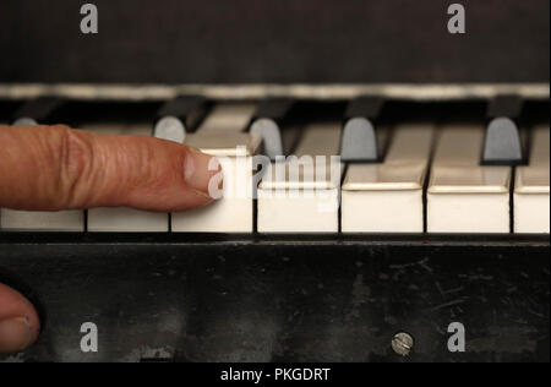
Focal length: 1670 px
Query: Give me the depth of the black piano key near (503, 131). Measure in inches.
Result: ~19.8in
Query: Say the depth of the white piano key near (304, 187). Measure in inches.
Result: ~18.8in
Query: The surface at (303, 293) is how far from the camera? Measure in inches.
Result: ~19.0in
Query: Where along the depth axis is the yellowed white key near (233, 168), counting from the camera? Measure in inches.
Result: ~19.1in
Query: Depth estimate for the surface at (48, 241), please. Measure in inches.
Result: ~19.1in
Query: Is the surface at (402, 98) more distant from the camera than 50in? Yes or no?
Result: no
